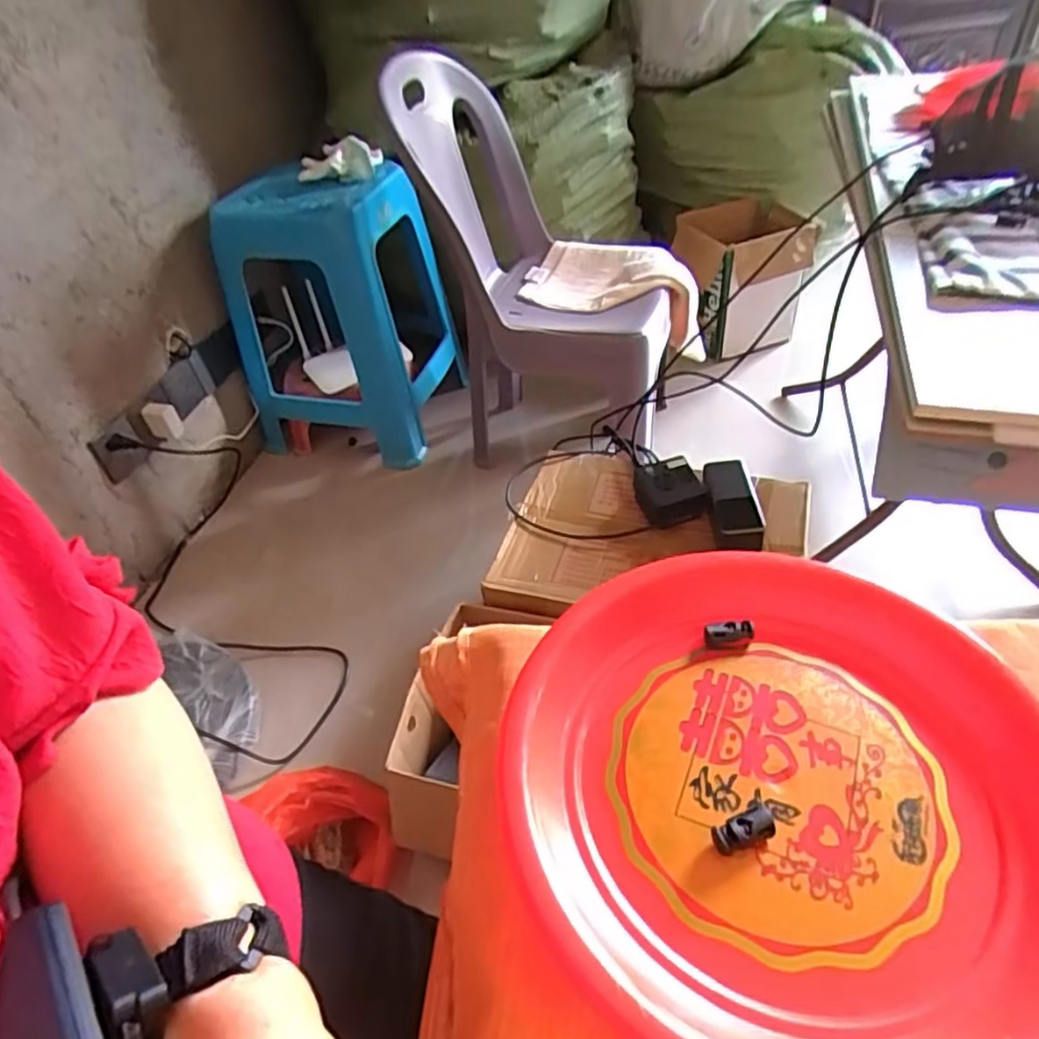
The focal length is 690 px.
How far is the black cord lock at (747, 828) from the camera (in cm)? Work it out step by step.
Edges: (715, 849), (773, 814)
Physical size: about 3.0 cm
Size in pixels = sqrt((773 - 715)^2 + (849 - 814)^2) = 68 px
Depth = focal length * physical size / size in pixels = 690 * 3.0 / 68 = 30.4 cm
